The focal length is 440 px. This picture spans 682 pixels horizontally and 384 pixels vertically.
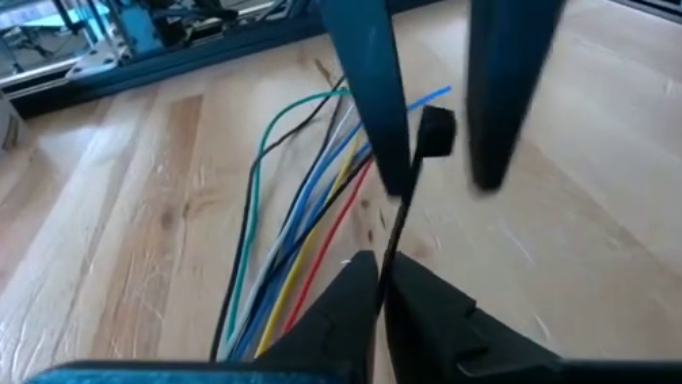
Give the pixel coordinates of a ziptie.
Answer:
(393, 223)

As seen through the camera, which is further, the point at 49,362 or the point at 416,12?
the point at 416,12

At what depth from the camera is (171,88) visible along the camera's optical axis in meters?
0.39

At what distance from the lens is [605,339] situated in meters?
0.13

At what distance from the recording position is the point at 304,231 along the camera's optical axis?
197 mm

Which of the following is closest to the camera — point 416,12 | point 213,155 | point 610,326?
point 610,326

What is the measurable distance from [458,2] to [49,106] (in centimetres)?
38.9

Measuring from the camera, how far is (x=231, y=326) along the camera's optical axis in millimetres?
163

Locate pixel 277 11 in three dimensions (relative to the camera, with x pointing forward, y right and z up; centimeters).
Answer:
(40.8, -5.9, 16.8)

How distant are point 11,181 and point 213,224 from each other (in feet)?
0.64

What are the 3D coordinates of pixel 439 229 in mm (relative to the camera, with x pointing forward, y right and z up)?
(180, 40, -15)

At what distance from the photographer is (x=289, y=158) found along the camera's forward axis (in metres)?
0.25

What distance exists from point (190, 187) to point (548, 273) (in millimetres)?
186

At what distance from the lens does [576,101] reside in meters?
0.23

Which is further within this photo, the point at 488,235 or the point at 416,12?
the point at 416,12

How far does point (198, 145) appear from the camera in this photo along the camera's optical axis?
0.943 ft

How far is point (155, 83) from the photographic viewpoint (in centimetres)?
40.8

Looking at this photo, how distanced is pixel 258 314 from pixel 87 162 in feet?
0.70
